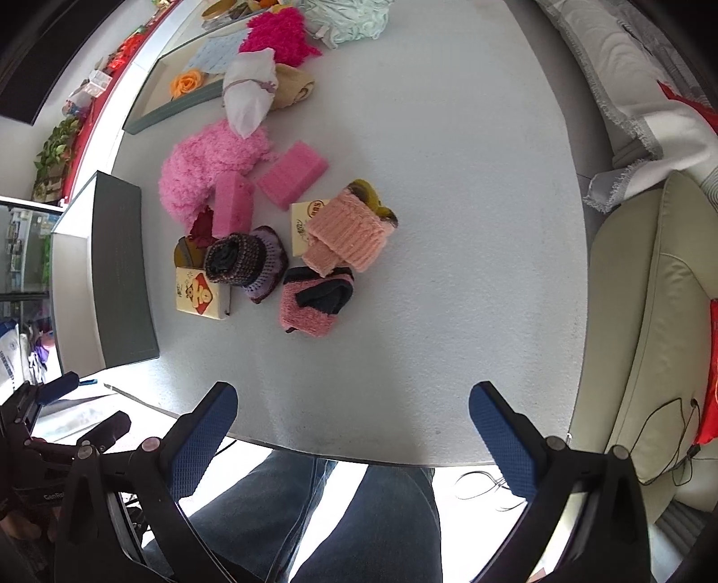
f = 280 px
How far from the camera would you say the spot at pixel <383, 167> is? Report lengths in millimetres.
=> That's 268 mm.
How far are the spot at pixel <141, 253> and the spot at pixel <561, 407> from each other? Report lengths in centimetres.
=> 62.5 cm
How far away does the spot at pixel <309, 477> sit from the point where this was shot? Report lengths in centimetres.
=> Estimated at 43.4 cm.
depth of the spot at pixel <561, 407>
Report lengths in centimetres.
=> The depth is 24.1 cm.
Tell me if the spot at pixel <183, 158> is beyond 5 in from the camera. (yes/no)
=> yes
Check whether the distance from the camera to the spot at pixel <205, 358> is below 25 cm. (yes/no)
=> no
